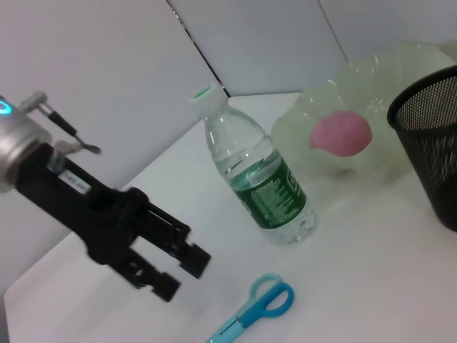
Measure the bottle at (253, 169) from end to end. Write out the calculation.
Actual size ≈ 18.1 cm
Opposite edges: (201, 88), (299, 240)
Size in the image = √((299 − 201)² + (240 − 88)²) = 181 px
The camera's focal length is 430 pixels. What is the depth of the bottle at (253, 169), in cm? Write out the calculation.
Distance = focal length × actual size / size in the image = 430 × 18.1 / 181 = 43.0 cm
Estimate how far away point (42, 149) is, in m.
0.35
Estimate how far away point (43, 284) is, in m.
0.73
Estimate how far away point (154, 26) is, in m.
0.89
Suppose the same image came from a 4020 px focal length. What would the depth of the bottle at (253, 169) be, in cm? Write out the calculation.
Distance = focal length × actual size / size in the image = 4020 × 18.1 / 181 = 402.0 cm
